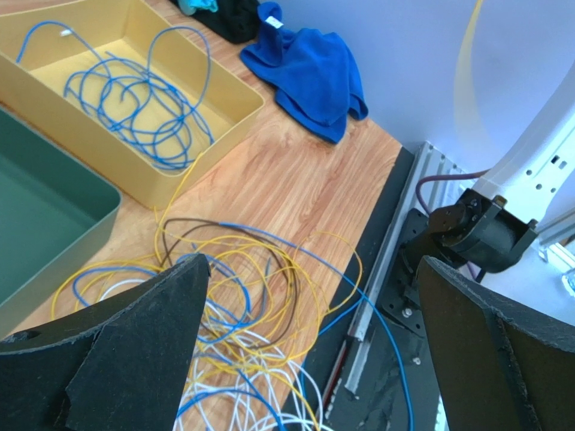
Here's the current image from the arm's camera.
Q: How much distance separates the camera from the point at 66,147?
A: ~14.5 in
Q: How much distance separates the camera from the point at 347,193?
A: ~20.9 in
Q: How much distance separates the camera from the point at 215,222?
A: ~15.8 in
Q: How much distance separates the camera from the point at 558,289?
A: ~25.6 in
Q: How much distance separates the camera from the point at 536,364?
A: ~2.6 in
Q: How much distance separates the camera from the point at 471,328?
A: ~3.7 in
